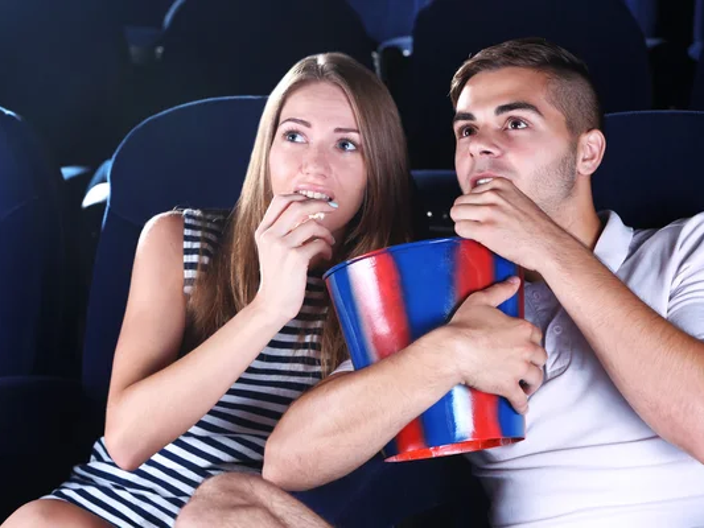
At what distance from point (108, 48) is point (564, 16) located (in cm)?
132

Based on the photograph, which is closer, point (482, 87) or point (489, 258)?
point (489, 258)

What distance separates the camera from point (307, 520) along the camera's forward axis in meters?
0.99

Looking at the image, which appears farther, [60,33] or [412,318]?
[60,33]

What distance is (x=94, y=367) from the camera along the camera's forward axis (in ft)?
4.84

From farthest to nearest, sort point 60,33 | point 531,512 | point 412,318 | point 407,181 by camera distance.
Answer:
point 60,33
point 407,181
point 531,512
point 412,318

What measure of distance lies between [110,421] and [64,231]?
1.67 feet

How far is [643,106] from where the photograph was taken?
207 cm

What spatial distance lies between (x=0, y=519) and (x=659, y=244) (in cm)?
97

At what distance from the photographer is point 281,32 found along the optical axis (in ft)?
7.94

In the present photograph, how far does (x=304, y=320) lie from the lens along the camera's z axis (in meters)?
1.37

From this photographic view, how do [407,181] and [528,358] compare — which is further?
[407,181]

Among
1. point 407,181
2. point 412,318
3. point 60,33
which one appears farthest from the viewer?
point 60,33

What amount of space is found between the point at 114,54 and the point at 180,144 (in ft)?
4.01

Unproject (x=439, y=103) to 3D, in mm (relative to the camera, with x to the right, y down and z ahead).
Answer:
(202, -372, 2180)

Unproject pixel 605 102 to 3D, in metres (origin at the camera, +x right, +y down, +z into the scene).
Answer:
(0.55, -0.35, 2.03)

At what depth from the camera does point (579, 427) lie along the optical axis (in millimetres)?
1144

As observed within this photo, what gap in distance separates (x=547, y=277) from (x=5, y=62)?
203cm

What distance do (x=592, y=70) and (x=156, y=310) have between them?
120 cm

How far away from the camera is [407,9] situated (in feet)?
11.9

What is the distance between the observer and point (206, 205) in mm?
1588

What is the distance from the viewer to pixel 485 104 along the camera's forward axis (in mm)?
1274

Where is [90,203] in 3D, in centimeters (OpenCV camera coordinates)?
(-51, -12, 184)
